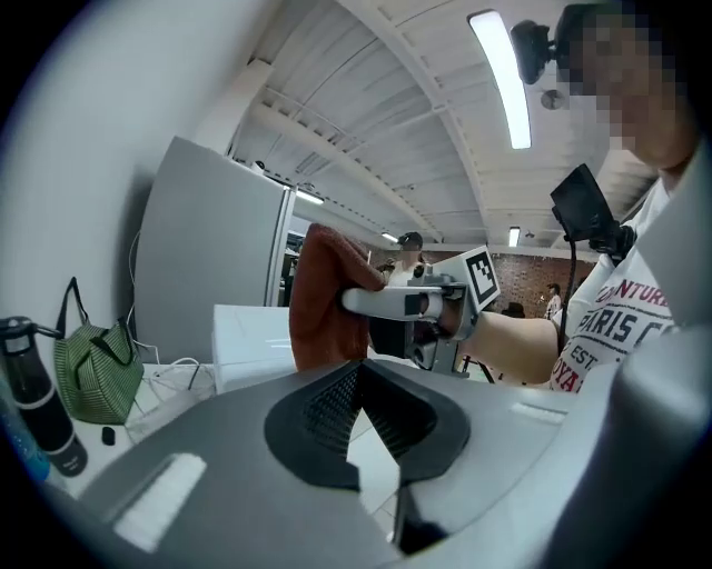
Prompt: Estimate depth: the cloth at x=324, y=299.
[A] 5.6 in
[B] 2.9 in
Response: [A]

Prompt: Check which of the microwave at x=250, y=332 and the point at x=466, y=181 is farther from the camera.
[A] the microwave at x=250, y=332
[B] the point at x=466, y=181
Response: [B]

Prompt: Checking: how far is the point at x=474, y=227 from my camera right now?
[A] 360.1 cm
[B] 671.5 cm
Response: [A]

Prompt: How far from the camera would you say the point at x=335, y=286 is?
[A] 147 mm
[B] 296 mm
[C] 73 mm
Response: [A]

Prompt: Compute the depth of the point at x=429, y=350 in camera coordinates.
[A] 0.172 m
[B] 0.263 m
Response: [A]

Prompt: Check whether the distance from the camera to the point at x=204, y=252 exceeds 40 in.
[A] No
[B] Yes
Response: [A]

